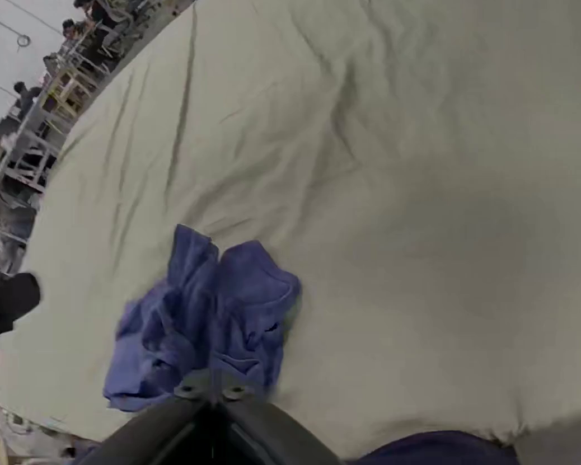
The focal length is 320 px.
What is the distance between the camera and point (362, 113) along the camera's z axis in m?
0.353

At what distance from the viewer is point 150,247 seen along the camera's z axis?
473 mm

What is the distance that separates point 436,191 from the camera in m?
0.272

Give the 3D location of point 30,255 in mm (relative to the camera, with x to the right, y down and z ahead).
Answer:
(-1003, 87, 949)

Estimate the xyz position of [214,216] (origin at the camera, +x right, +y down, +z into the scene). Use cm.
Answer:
(-10.2, -2.2, 41.9)

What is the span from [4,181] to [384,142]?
3053mm

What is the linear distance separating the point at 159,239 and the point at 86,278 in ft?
0.831

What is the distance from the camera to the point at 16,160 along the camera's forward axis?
4.892 ft

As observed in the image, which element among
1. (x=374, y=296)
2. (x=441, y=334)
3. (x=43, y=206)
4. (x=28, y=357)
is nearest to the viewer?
(x=441, y=334)

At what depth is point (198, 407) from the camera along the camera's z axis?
7.7cm

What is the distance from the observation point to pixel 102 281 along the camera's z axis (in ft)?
1.712

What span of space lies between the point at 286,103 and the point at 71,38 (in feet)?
19.415

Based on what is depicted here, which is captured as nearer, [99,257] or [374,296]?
[374,296]

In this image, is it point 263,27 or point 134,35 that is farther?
point 134,35

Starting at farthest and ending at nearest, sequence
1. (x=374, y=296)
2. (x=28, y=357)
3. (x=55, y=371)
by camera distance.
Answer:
(x=28, y=357)
(x=55, y=371)
(x=374, y=296)

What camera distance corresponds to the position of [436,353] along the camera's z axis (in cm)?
22.0

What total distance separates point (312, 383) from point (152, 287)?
0.917 ft

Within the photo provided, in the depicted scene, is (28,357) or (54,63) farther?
(54,63)

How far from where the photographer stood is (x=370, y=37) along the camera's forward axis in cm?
39.6

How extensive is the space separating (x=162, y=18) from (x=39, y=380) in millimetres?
4811

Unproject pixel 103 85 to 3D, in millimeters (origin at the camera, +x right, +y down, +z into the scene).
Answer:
(-2747, -2351, 3981)

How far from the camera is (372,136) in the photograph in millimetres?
333

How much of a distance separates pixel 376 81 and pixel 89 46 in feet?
17.442
